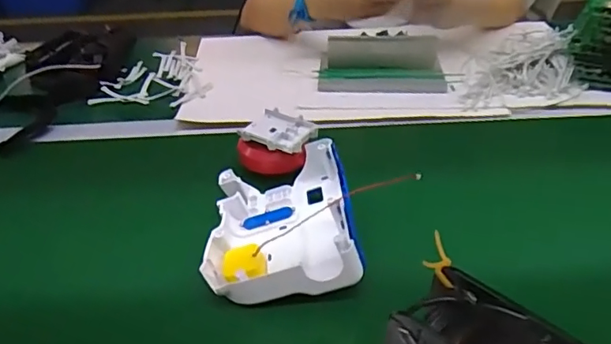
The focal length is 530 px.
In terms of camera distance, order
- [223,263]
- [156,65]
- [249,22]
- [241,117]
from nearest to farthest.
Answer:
[223,263]
[241,117]
[156,65]
[249,22]

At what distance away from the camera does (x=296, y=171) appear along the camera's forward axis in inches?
24.90

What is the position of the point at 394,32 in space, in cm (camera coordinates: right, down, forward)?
(13.9, -21.9, 84.9)

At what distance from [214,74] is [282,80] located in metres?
0.115

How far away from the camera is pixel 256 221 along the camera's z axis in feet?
1.872

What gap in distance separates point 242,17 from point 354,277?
0.719m

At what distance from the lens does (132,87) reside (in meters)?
0.831

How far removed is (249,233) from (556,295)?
31.79 inches

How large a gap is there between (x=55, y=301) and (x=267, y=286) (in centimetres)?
58.0

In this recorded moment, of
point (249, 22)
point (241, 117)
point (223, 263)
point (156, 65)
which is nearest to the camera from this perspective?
point (223, 263)

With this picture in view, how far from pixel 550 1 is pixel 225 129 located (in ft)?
4.938

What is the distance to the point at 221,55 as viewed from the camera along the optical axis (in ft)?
3.052

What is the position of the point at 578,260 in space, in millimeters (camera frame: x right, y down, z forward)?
(549, 179, 1088)

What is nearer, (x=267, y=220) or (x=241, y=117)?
(x=267, y=220)

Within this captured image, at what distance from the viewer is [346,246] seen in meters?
0.463

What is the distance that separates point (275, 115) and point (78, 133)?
0.295m

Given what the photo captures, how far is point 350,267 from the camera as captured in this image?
0.467 meters

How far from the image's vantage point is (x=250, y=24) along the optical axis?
1.050 m

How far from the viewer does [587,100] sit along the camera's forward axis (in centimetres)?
78.4

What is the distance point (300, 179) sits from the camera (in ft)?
2.015

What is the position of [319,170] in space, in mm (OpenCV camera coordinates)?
(15, -1, 607)

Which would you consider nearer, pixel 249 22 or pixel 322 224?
pixel 322 224

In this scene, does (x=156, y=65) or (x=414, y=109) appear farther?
(x=156, y=65)
